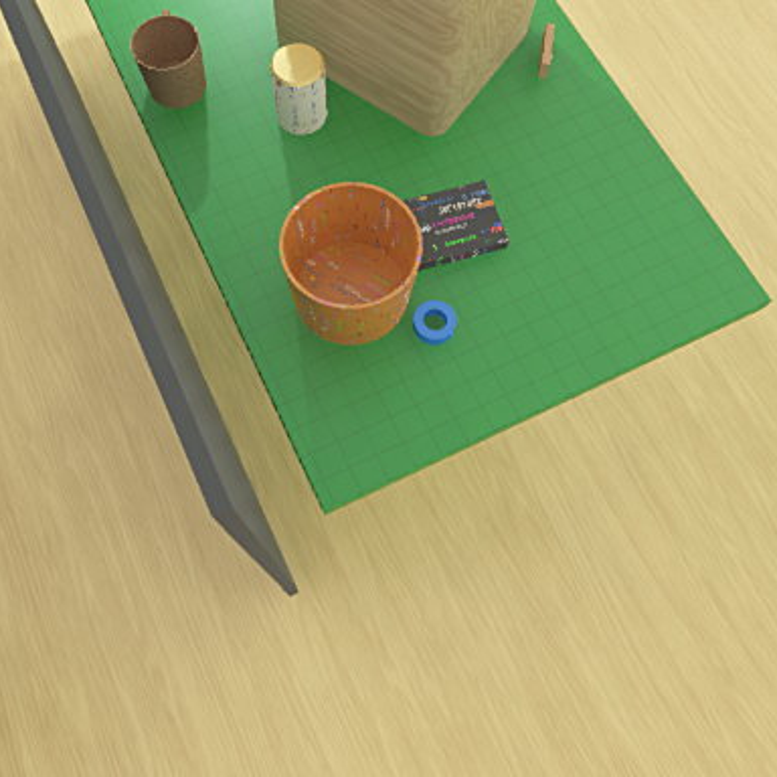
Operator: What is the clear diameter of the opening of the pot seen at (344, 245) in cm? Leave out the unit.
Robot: 16.5
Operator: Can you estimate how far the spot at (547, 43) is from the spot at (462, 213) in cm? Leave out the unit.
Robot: 32.0
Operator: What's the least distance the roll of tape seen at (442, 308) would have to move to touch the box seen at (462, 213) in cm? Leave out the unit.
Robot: 5.5
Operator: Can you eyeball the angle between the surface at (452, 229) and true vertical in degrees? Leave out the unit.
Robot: 90
